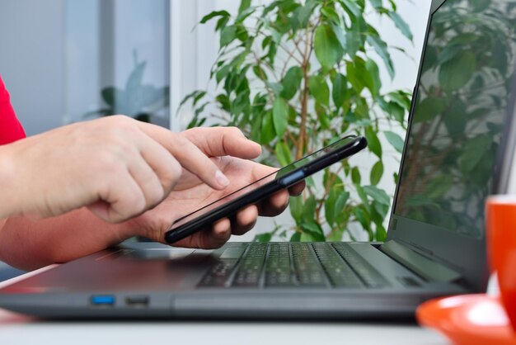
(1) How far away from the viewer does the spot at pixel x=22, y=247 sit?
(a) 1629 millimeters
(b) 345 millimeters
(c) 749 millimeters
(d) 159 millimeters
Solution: c
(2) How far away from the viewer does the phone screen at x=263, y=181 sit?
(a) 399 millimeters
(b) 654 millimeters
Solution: b
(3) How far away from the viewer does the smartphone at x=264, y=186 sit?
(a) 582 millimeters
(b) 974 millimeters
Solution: a
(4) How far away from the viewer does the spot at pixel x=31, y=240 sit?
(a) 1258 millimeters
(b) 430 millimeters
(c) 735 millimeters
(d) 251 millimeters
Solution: c
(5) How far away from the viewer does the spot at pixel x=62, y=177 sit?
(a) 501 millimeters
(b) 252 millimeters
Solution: a
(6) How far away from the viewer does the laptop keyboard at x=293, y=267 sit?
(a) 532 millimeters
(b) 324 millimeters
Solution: a
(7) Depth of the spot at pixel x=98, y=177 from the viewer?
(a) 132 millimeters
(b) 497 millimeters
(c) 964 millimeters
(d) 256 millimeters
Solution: b
